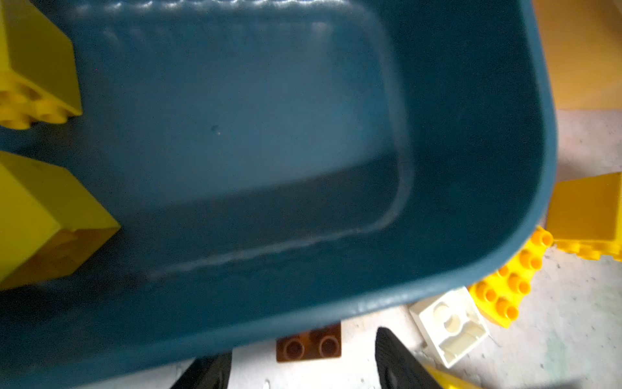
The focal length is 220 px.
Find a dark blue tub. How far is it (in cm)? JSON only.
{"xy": [504, 169], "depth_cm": 8.3}
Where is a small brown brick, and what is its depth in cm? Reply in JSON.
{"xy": [308, 345], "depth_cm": 10.2}
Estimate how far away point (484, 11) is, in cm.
8.6
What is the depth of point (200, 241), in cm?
11.4
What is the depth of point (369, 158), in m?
0.13
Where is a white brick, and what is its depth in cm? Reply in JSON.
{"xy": [449, 331], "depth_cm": 12.6}
